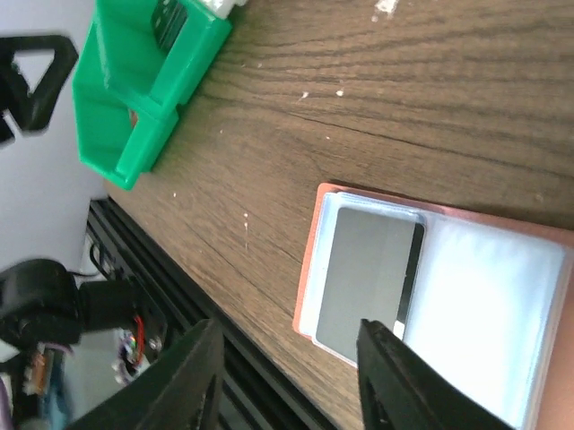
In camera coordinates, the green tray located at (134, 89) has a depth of 13.5in.
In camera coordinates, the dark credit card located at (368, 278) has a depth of 7.7in.
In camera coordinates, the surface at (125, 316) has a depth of 16.4in.
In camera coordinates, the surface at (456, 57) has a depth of 7.0in.
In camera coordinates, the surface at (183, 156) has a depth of 15.4in.
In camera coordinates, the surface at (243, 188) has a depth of 12.0in.
